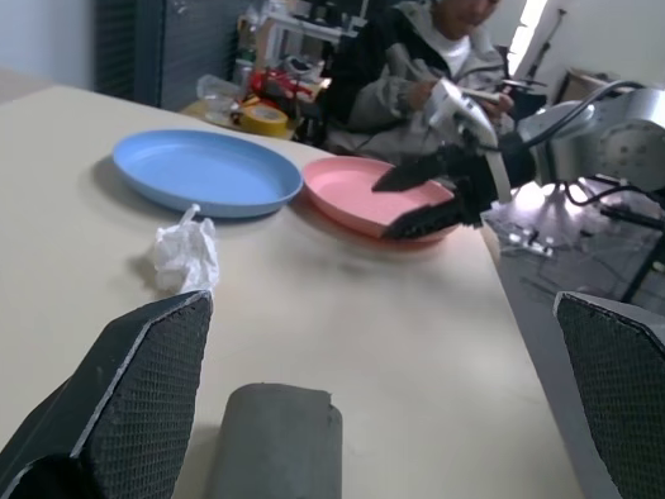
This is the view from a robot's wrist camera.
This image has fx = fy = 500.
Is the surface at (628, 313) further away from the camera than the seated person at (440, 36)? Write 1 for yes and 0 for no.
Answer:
0
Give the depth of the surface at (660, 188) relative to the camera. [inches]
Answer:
16.3 in
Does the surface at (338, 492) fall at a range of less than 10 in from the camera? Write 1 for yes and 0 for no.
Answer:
1
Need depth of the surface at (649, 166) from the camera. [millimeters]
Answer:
398 mm
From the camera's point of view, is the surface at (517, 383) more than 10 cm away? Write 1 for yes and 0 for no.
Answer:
1
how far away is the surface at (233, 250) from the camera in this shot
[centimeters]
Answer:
42.7 cm
